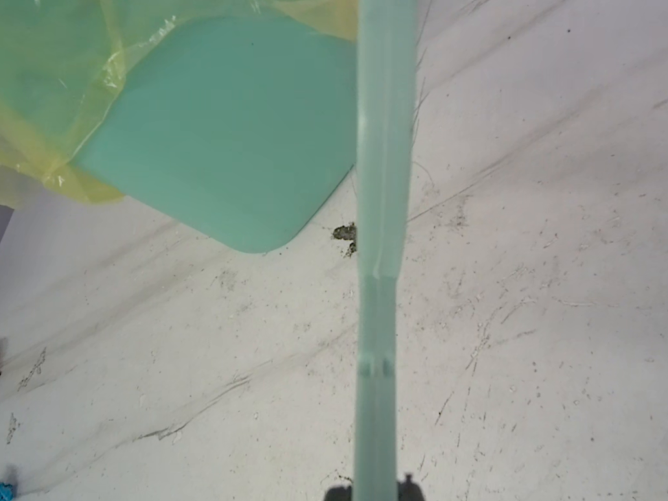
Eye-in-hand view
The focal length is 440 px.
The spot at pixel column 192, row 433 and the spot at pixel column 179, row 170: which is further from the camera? the spot at pixel column 192, row 433
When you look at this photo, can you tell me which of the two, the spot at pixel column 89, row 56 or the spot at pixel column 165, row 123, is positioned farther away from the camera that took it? the spot at pixel column 165, row 123
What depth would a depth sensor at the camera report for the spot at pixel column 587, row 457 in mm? 225 millimeters
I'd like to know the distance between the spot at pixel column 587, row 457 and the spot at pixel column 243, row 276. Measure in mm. 284 millimeters
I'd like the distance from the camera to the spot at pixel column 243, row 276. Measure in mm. 389 millimeters
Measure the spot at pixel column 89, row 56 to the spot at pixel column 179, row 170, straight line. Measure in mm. 78 millimeters
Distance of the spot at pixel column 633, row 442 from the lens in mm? 217 millimeters
